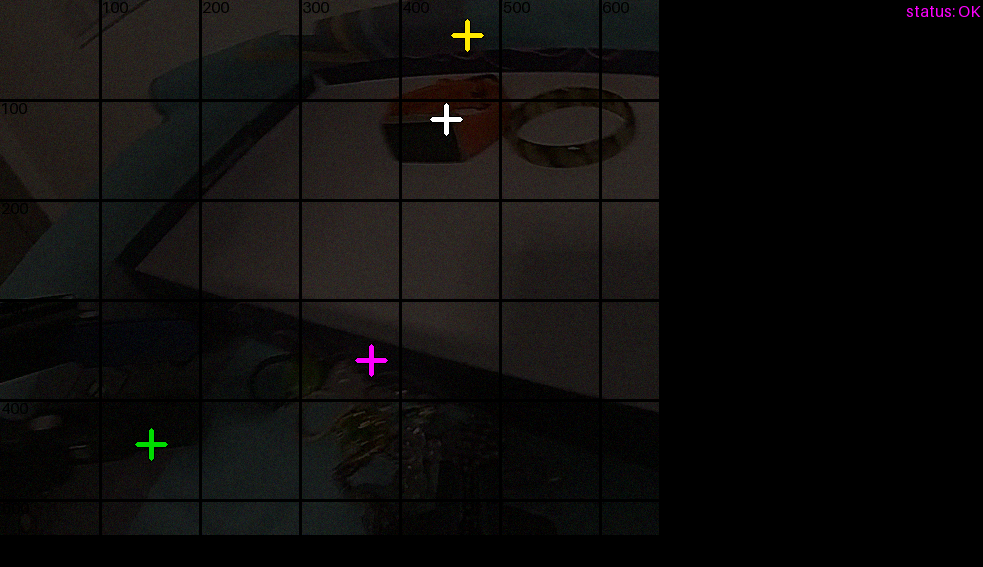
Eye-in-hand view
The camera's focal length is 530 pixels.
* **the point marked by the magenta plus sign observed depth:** 6.1 inches.
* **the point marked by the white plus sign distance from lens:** 9.0 inches.
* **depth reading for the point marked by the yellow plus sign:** 12.9 inches.
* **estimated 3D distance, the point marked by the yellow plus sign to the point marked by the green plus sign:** 12.3 inches.
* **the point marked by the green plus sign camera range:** 5.7 inches.
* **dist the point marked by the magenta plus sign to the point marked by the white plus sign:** 5.0 inches.
